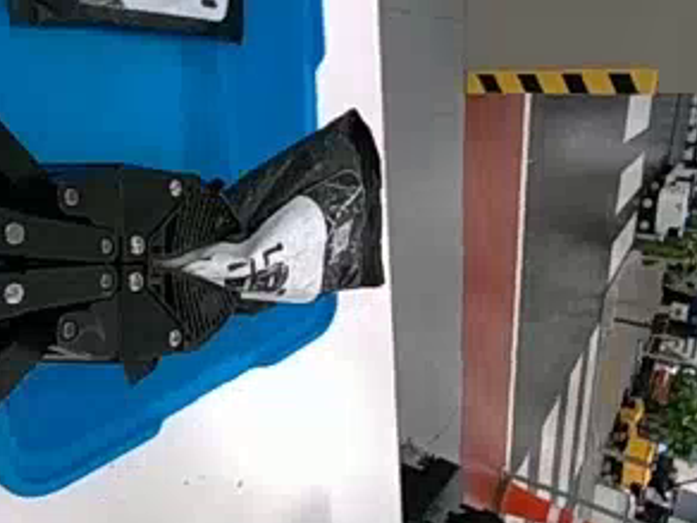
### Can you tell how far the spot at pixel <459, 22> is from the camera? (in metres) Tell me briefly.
2.19 meters.

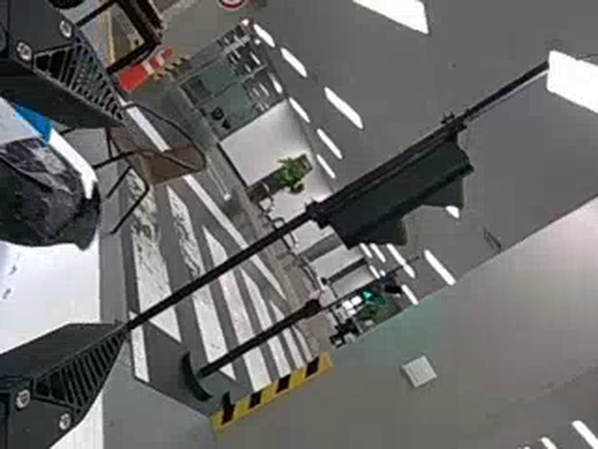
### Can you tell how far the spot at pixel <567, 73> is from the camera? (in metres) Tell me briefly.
2.18 meters.

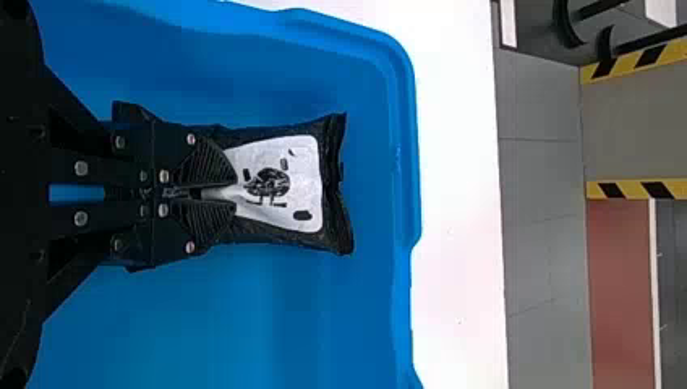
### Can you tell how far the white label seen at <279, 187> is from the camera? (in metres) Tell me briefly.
0.21 meters.

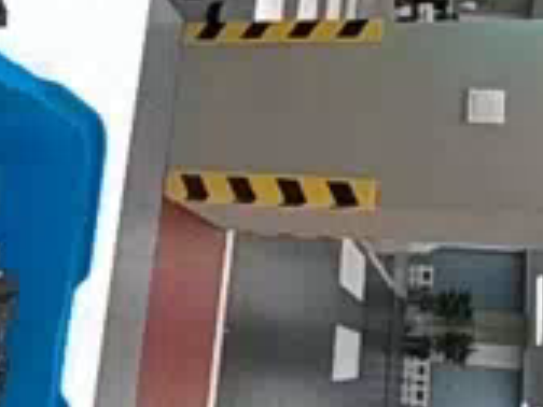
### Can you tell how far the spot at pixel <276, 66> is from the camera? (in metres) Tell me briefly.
2.68 meters.

